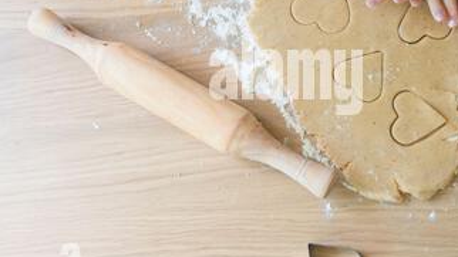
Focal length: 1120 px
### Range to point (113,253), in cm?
I'd say 121.4 centimetres.

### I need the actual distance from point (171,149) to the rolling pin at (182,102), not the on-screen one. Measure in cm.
Straight line: 6.9 centimetres.

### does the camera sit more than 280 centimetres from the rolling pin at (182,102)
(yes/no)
no

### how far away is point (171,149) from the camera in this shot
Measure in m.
It's roughly 1.217 metres from the lens.

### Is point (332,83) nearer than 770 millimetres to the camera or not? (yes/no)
no

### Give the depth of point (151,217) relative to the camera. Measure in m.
Around 1.213 metres.

